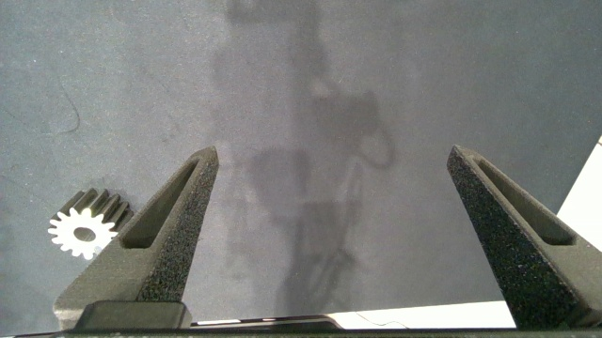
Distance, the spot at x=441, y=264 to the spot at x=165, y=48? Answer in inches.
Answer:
13.6 inches
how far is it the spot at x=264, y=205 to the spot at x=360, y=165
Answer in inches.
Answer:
3.7 inches
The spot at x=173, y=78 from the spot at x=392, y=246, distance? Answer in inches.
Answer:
10.3 inches
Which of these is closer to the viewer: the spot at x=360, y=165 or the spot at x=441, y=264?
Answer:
the spot at x=360, y=165
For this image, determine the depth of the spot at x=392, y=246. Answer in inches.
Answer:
12.8 inches
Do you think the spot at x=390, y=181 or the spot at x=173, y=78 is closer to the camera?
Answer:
the spot at x=173, y=78
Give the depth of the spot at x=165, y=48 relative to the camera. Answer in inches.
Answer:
8.3 inches
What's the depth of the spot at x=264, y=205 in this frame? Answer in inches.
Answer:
11.1 inches
